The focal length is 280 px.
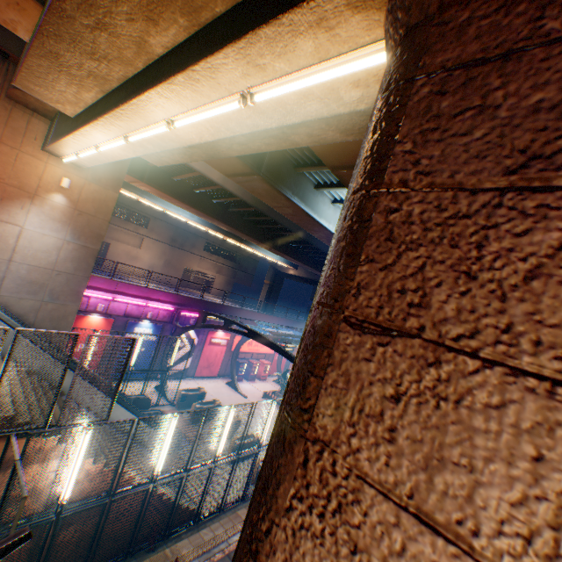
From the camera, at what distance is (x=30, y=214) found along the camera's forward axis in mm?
12125

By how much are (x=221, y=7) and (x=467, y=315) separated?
4978 millimetres

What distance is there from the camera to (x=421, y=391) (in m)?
0.69

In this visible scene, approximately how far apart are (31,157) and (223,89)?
12.3 m

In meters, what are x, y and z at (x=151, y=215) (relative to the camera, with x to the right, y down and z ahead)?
(-18.41, -9.30, 39.94)

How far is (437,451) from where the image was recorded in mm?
645

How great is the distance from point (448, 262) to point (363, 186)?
0.38 meters

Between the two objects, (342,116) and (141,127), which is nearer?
(342,116)

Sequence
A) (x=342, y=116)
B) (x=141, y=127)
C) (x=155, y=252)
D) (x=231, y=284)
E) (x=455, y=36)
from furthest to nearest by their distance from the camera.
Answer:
(x=231, y=284), (x=155, y=252), (x=141, y=127), (x=342, y=116), (x=455, y=36)

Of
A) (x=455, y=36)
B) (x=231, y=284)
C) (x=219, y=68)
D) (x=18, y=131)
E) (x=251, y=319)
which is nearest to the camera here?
(x=455, y=36)

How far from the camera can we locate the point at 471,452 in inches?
24.0

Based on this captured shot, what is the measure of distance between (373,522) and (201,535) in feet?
45.7

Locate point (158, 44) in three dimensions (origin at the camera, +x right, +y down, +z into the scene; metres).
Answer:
(-2.07, -4.00, 4.75)

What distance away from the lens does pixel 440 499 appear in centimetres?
62

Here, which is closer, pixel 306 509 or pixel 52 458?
pixel 306 509

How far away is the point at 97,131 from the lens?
25.5ft

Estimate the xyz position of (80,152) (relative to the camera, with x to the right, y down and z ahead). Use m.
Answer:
(-7.37, -4.73, 10.33)

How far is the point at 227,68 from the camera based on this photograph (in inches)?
154

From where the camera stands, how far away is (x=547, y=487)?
530 mm

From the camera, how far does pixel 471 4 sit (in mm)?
849

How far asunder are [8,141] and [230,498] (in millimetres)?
17430

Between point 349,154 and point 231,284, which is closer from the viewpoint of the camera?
point 349,154

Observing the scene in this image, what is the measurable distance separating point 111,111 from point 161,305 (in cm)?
1713
